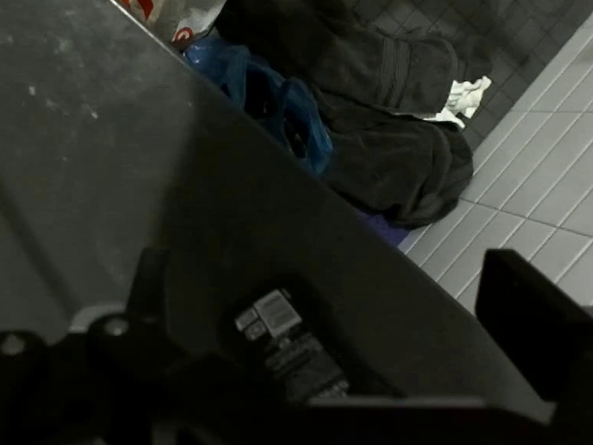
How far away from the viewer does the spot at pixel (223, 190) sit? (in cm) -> ~23.6 cm
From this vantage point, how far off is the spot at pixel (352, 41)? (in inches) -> ~44.0 in
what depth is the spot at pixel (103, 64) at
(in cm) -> ~21.4 cm
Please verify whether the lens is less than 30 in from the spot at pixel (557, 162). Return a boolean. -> False
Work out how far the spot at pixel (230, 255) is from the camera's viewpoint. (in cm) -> ~24.3 cm
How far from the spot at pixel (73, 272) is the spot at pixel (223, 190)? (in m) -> ~0.072 m
